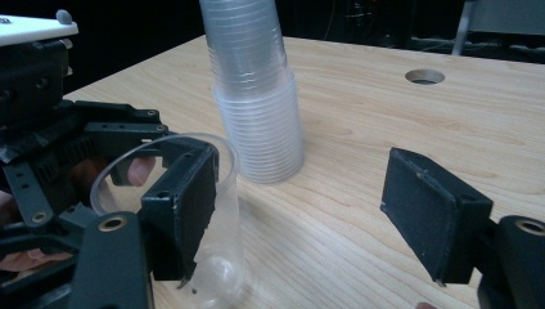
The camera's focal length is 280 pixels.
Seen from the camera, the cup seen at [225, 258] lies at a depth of 6 inches.
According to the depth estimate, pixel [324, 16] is 60 inches from the camera.
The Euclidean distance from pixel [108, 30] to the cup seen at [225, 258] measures 43 inches.
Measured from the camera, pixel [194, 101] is 17 inches away.
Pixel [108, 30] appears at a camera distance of 38 inches.
